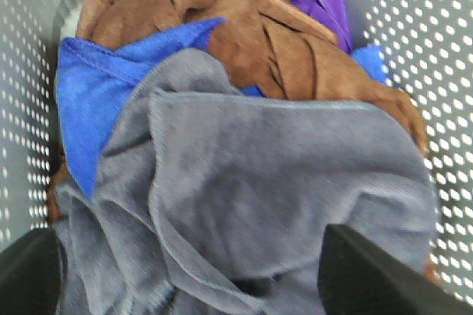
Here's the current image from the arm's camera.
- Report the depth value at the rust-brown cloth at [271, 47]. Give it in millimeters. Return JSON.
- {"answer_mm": 301}
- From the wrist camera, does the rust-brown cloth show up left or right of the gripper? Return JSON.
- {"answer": "right"}
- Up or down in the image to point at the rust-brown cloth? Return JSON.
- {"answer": "up"}
